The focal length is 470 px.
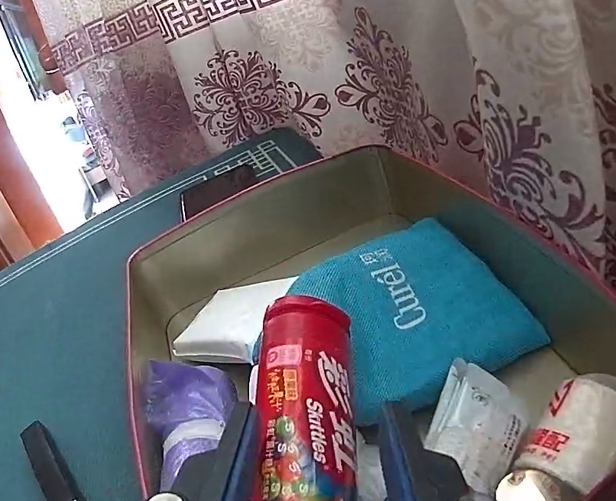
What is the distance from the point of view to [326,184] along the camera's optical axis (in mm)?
302

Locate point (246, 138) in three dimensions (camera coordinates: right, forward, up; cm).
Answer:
(-7.1, 53.1, 13.0)

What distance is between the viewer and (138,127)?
547 millimetres

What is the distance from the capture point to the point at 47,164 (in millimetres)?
2552

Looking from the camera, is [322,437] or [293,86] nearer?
[322,437]

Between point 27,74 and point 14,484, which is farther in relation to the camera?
point 27,74

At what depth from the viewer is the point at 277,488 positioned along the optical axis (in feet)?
0.36

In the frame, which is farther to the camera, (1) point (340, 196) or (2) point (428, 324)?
(1) point (340, 196)

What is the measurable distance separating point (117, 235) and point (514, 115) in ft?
1.29

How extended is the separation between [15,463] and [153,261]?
0.535ft

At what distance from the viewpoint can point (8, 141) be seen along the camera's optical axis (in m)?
2.07

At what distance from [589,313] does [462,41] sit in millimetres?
137

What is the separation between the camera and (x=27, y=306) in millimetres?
394

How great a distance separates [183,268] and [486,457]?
0.22 m

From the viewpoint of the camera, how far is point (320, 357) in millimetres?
142

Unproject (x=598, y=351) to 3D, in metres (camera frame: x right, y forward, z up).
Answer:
(0.116, 0.160, -0.038)

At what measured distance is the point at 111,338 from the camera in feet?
1.02

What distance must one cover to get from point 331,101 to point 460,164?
0.15 m

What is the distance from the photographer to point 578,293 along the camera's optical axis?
16.4 centimetres

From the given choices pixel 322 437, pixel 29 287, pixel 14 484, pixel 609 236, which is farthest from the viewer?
pixel 29 287

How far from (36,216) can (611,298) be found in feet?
8.54

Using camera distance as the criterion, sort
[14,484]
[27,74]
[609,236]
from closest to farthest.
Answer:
[609,236] → [14,484] → [27,74]

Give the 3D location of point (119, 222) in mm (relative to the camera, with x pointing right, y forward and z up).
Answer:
(-197, 466, 33)
